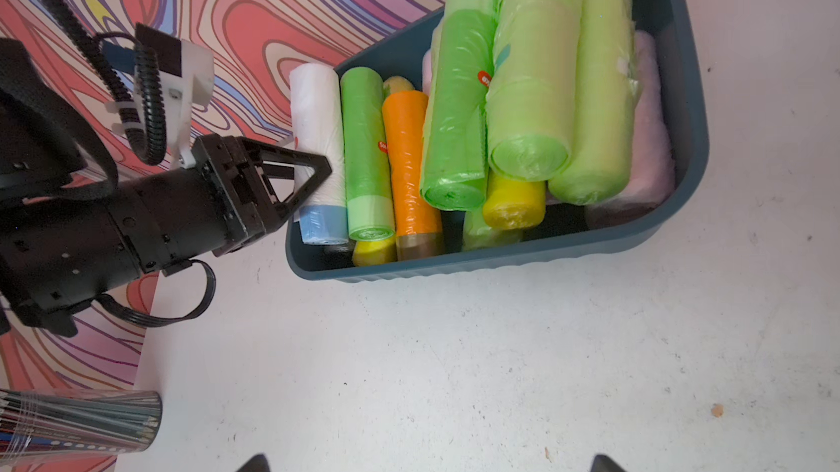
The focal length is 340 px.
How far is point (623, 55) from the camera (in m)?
0.217
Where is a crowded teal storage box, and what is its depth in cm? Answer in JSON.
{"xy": [563, 237], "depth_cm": 21.6}
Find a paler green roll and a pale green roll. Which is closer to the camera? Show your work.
Paler green roll: at (362, 95), depth ≈ 31.9 cm
Pale green roll: at (536, 37), depth ≈ 20.2 cm
Comparison: 20.2 < 31.9
Closer to the camera: pale green roll
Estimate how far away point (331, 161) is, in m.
0.310
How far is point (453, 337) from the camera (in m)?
0.316
